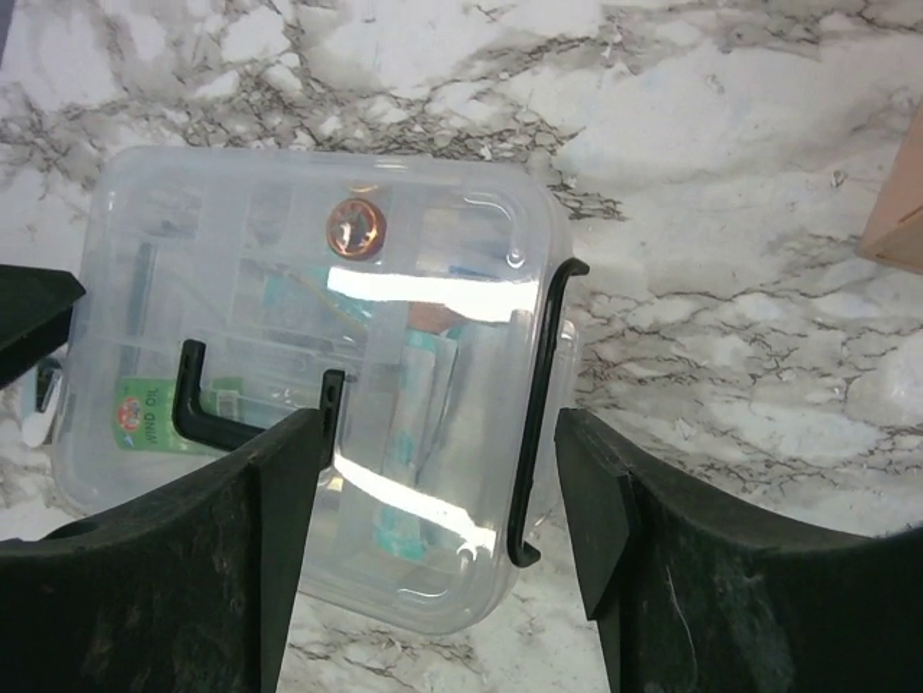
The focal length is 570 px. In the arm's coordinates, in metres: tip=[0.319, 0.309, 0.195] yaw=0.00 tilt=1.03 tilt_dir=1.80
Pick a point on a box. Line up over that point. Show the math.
Box: at (891, 238)
Where the gripper would land: (497, 416)
Error right in the image ≈ 0.151 m
Error up in the image ≈ 0.073 m
Image right, in the arm's axes = (cos(yaw), sin(yaw)) = (cos(0.00), sin(0.00)) = (1.000, 0.000)
Image up, in the arm's axes = (-sin(yaw), cos(yaw)) = (0.000, 1.000)
Move = error right * image right + error up * image up = 0.151 * (1.000, 0.000) + 0.073 * (0.000, 1.000) = (0.151, 0.073) m
Goal = tip + move = (0.319, 0.309) + (0.151, 0.073) = (0.470, 0.382) m
Distance to move = sqrt(0.151^2 + 0.073^2) = 0.168 m
Lined up before the move (within 0.02 m)? 0.168 >= 0.02, so no
